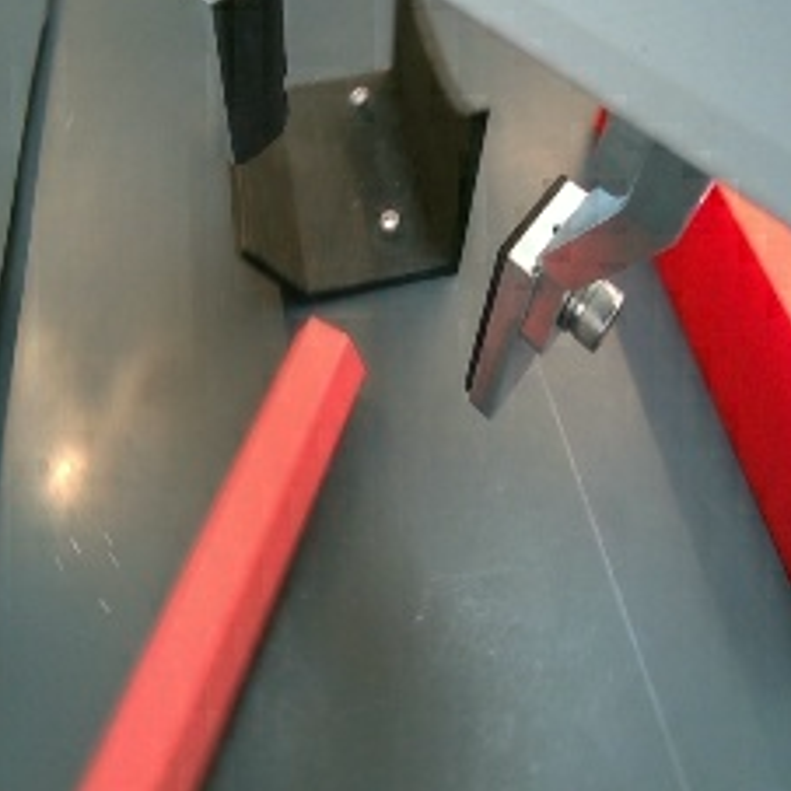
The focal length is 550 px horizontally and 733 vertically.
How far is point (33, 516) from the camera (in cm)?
22.5
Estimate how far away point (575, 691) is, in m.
0.193
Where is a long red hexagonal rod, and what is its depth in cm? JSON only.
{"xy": [166, 733], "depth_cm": 16.4}
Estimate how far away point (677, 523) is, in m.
0.218
